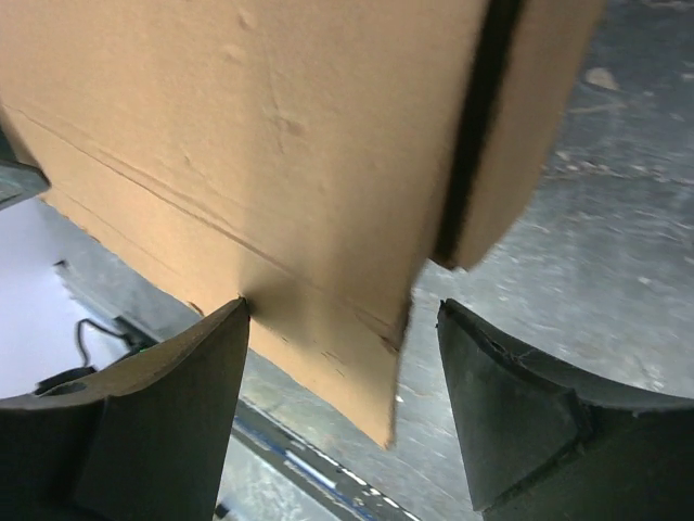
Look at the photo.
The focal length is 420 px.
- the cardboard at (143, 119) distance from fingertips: 9.3 cm
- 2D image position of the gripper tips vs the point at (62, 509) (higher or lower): higher
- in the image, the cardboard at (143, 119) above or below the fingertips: above
